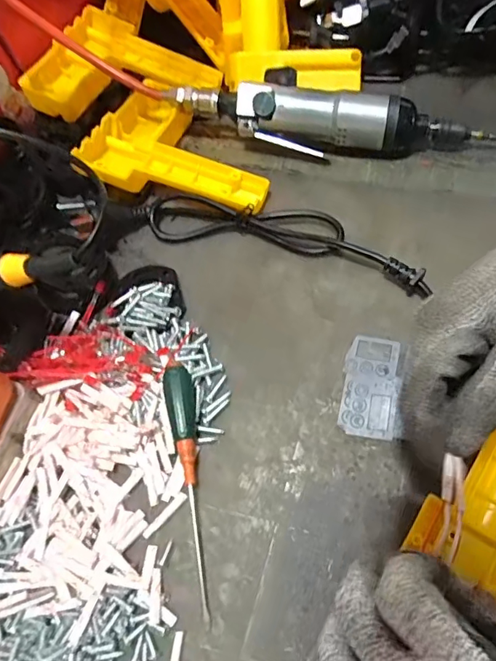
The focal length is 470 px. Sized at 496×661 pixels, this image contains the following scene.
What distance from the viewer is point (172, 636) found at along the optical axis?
24.8 centimetres

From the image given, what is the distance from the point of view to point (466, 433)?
20.5 cm

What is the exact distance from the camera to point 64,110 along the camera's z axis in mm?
443

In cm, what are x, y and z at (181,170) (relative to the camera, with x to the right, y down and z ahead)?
(-4.9, -12.7, 39.4)

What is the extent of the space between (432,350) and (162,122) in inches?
13.61

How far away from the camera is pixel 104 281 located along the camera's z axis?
0.373 meters

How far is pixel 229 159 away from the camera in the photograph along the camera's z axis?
0.413 m

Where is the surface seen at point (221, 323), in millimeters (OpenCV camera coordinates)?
(-17, -4, 341)

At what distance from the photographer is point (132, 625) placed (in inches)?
9.92

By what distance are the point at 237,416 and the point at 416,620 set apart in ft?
0.556

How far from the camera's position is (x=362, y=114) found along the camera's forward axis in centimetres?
36.8

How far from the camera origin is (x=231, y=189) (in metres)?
0.386

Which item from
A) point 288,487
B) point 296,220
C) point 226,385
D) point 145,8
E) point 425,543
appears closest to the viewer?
point 425,543

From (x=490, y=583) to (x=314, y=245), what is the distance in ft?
0.796

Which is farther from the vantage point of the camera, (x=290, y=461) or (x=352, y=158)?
(x=352, y=158)

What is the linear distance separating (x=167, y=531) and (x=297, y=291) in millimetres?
180

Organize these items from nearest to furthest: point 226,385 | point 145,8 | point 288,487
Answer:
1. point 288,487
2. point 226,385
3. point 145,8

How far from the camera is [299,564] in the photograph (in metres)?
0.252

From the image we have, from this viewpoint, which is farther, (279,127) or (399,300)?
(279,127)

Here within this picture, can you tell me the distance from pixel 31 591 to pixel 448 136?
42.2 cm

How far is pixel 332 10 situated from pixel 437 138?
175mm

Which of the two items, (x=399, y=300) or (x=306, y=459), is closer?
(x=306, y=459)

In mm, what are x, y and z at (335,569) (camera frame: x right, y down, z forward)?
(49, 132, 246)
